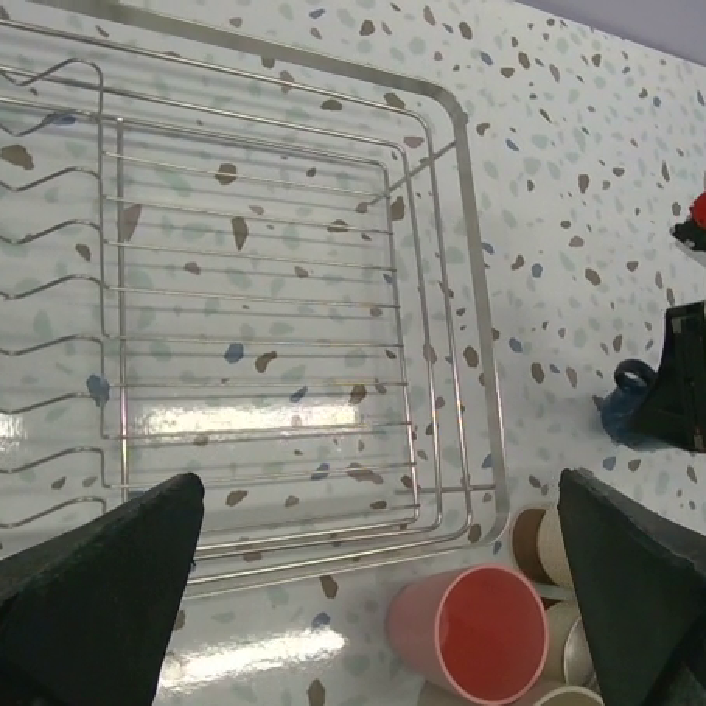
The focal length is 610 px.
[request] I'm curious how wide the red cup is.
[reply] 0.104 m or so.
[request] Estimate the camera's range to the red cup.
[reply] 0.425 m from the camera.
[request] The dish rack — depth?
[reply] The camera is 0.420 m from the dish rack.
[request] Q: distance between the red cup @ [468, 629] and the dish rack @ [192, 263]?
[reply] Straight line: 0.321 m.
